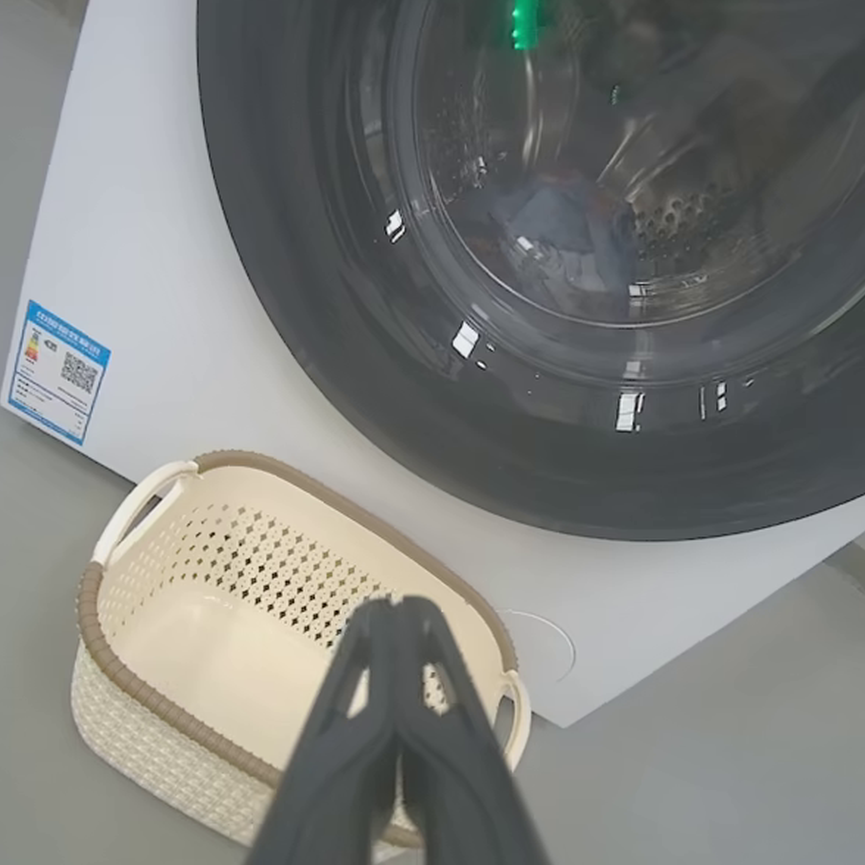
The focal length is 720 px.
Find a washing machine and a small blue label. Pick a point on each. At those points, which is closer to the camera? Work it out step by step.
Washing machine: at (394, 216), depth ≈ 41.9 cm
Small blue label: at (61, 361), depth ≈ 52.6 cm
Compare the depths: 41.9 < 52.6
Answer: washing machine
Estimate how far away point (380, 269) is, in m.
0.414
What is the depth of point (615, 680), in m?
0.614
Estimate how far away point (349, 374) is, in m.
0.439
